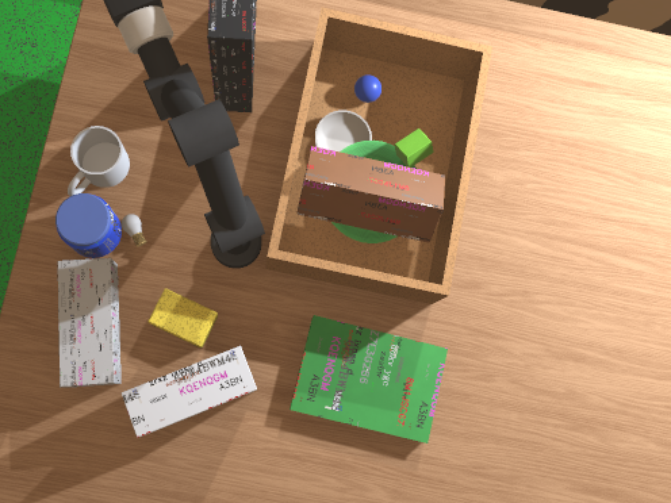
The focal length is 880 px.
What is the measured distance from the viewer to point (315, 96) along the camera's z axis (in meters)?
1.380

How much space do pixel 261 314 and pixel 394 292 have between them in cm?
20.1

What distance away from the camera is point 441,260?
1274 mm

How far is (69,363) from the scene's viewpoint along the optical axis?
121.6 cm

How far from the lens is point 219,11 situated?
3.572 feet

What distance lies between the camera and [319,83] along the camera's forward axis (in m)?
1.384

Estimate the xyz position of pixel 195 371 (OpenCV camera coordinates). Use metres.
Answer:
(-0.192, 0.164, 1.206)

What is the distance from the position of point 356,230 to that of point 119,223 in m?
0.354

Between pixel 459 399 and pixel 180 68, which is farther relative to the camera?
pixel 459 399

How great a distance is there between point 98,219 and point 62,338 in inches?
6.78

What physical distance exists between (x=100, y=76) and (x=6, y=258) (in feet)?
2.447

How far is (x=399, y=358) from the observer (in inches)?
51.34

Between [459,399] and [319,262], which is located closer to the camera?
[319,262]

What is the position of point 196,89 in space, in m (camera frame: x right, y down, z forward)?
(-0.184, -0.214, 1.156)

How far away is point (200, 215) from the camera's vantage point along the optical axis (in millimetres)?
1335

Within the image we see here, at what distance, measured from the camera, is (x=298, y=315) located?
1324 mm

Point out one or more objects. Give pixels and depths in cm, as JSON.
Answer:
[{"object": "box", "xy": [188, 391], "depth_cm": 120.0}, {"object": "block", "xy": [414, 148], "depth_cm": 129.9}, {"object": "mug", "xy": [98, 157], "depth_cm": 133.0}, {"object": "jar", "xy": [88, 225], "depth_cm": 121.4}]
